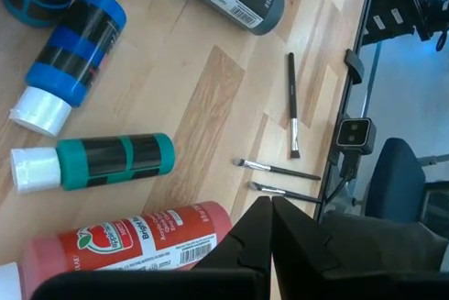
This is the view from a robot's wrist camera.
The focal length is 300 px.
remaining gripper advance to the teal bottle near [92, 161] (mm): 78
tool-frame planar TCP move to the blue bottle near [71, 54] (mm; use signs: + is right and up): (-120, 51)
the blue bottle near [71, 54] forward distance from tips along the gripper's axis (mm): 95
tool tip to the red bottle near [128, 247] along axis (mm): 60
the teal bottle near [92, 161] left/right of gripper: left
gripper lateral delta to the red bottle near [128, 247] (mm; positive means right): -87
Vertical end effector aim correction toward the red bottle near [128, 247] (wrist cam): down
